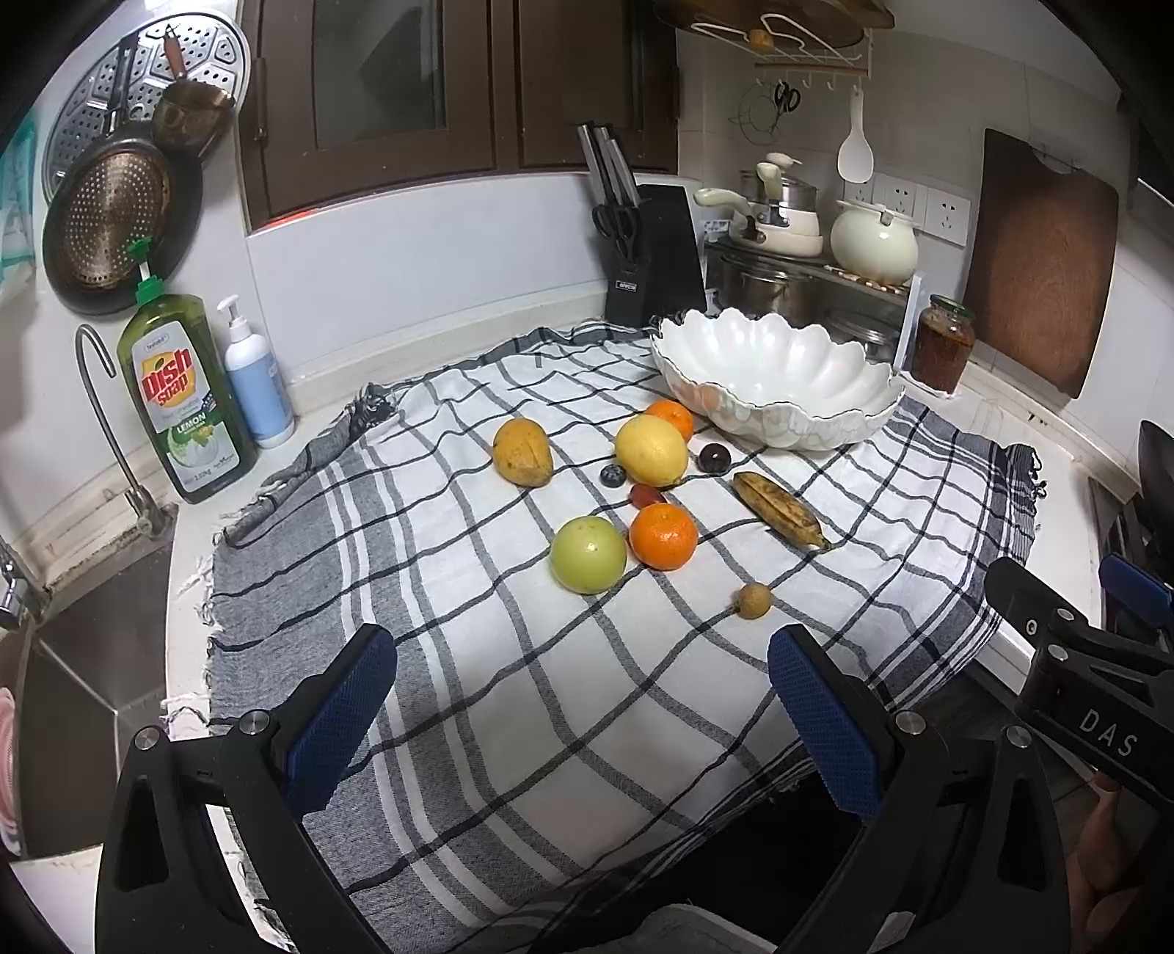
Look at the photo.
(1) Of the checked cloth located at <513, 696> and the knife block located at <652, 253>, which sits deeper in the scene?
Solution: knife block
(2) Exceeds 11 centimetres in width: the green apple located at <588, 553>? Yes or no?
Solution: No
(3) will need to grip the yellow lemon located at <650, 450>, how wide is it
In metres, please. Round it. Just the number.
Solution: 0.05
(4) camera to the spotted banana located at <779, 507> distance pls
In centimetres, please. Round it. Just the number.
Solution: 31
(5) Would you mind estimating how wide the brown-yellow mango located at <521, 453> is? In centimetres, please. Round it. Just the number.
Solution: 5
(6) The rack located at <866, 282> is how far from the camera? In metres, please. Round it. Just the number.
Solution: 0.54
